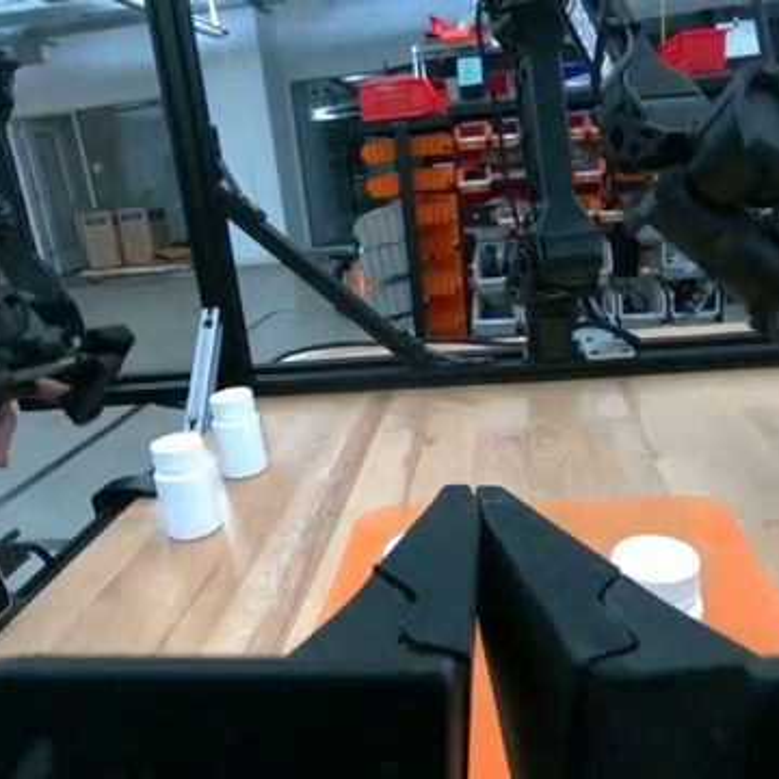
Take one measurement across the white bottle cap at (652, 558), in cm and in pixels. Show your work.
Physical size ≈ 3.7 cm
Opposite edges: (624, 540), (699, 587)
Size in the image = sqrt((699 - 624)^2 + (587 - 540)^2) = 89 px
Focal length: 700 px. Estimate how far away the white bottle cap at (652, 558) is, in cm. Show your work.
Distance from the camera = focal length * physical size / size in the image = 700 * 3.7 / 89 = 29.1 cm
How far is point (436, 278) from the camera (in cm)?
259.6
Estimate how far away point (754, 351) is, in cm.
71.9
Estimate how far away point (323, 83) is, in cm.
462.6
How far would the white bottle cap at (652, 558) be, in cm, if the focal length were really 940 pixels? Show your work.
Distance from the camera = focal length * physical size / size in the image = 940 * 3.7 / 89 = 39.1 cm
